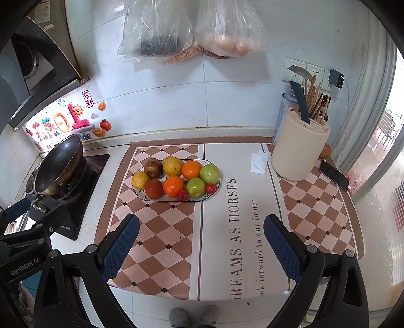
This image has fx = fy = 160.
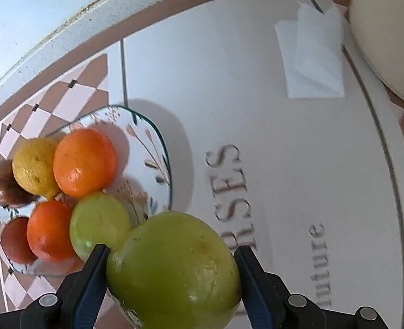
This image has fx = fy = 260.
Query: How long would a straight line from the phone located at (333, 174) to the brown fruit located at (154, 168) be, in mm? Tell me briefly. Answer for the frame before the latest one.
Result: Approximately 660mm.
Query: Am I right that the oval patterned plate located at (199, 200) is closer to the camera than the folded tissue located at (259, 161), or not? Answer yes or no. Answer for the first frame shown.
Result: Yes
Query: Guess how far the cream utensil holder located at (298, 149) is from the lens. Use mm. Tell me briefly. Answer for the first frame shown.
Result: Around 373mm.
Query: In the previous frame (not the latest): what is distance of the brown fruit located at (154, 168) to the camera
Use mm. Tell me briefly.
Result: I'd say 458mm.
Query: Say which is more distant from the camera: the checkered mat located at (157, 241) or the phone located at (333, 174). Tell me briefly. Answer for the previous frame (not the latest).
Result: That would be the phone.
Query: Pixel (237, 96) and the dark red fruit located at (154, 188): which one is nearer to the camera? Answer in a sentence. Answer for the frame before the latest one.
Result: It looks like the dark red fruit located at (154, 188) is nearer.
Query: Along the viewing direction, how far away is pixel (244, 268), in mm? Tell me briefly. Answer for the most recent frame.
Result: Depth: 94mm.
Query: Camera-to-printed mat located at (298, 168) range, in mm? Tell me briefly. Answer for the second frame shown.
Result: About 193mm from the camera.
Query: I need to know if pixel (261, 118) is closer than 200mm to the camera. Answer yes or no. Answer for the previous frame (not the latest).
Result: No
